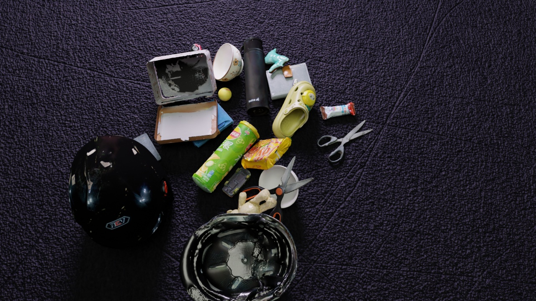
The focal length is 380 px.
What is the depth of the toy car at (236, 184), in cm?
106.7
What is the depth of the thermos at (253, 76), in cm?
116.8
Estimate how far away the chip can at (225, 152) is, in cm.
107.2
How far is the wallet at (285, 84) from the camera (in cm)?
117.4
